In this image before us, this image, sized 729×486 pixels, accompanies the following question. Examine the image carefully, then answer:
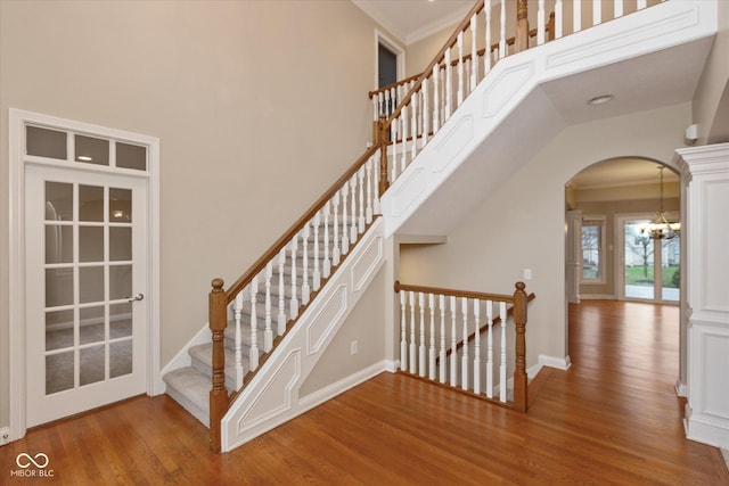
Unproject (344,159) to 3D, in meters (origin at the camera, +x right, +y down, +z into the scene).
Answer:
(-0.30, -1.27, 5.01)

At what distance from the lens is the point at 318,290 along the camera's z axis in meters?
2.96

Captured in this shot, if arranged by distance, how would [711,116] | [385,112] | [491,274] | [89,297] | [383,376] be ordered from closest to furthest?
[711,116] → [89,297] → [383,376] → [491,274] → [385,112]

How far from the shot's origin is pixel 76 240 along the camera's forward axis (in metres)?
2.75

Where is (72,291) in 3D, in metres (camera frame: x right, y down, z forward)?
(-2.41, 0.40, 2.71)

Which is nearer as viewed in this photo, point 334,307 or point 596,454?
point 596,454

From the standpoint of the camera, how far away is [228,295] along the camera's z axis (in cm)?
232

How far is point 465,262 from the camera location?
4.72 m

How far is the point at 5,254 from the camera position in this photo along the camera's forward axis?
235 cm

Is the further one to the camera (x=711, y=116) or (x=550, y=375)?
(x=550, y=375)

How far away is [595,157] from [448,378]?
3170 millimetres

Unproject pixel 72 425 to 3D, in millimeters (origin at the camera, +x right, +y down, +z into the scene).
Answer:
(-2277, 1420, 2564)

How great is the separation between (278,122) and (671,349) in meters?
6.06

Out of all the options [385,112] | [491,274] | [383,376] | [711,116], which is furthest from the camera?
[385,112]

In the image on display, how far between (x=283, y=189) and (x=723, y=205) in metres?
3.97

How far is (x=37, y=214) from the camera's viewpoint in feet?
8.30

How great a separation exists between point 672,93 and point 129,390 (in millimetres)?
5672

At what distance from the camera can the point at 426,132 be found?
349 centimetres

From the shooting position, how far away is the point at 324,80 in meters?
4.71

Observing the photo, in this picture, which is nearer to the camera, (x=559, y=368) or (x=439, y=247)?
(x=559, y=368)

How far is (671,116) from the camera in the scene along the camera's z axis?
3307 mm

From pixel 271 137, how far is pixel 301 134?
0.48 meters

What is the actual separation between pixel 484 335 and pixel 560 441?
7.48 ft
